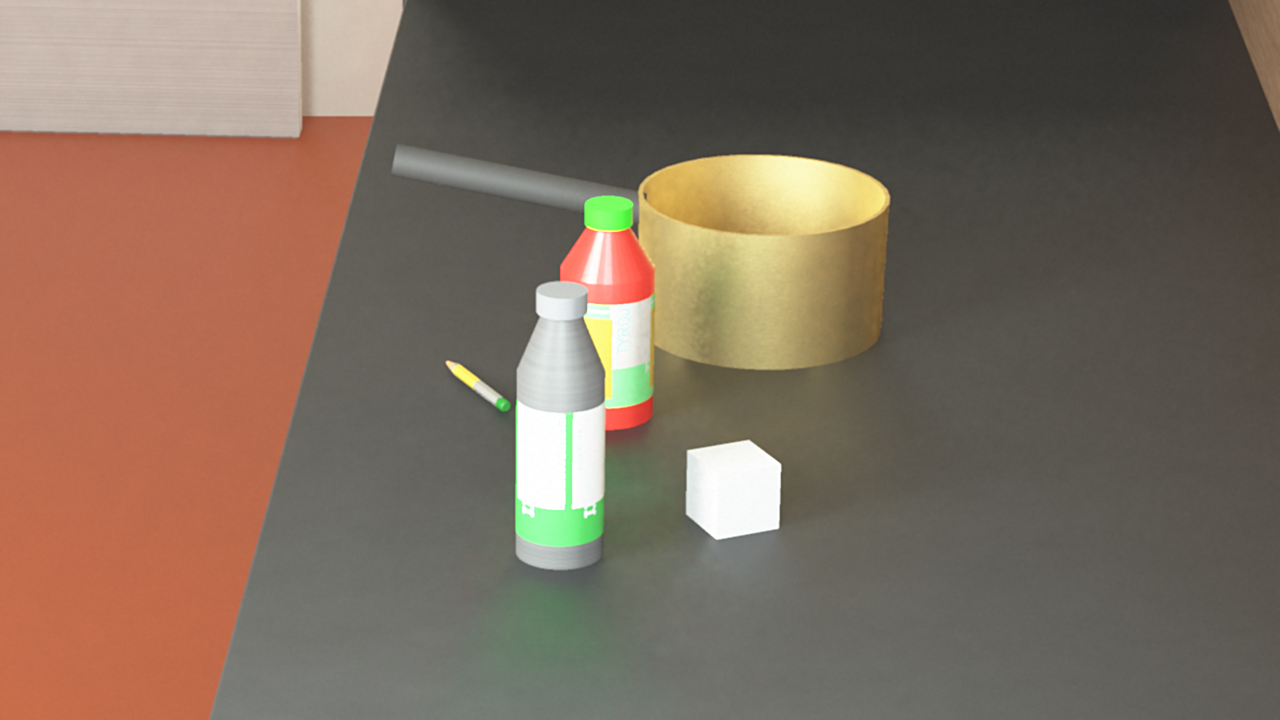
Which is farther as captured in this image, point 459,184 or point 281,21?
point 281,21

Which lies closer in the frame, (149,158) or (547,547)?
(547,547)

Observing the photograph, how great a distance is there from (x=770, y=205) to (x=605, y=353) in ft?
0.97

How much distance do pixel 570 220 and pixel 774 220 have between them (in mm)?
202

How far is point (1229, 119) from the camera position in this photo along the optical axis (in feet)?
10.79

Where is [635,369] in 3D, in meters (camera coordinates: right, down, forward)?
(-0.003, 0.006, 2.650)

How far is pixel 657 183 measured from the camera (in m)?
2.84

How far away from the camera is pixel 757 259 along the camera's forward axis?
2.73 metres

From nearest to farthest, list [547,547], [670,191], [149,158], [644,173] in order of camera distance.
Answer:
[547,547] < [670,191] < [644,173] < [149,158]

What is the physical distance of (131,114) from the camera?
529.0 centimetres

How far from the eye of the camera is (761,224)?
9.505 ft

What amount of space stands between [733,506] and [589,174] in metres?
0.69

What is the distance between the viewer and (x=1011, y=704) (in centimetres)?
229.2

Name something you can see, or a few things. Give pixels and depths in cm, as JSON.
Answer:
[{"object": "block", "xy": [733, 489], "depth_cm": 249.1}]

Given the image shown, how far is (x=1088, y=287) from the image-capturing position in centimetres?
292.1

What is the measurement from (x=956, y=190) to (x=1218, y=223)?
199 millimetres

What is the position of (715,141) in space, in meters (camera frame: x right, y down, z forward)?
(0.058, -0.169, 3.215)

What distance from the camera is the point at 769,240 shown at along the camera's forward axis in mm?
2726
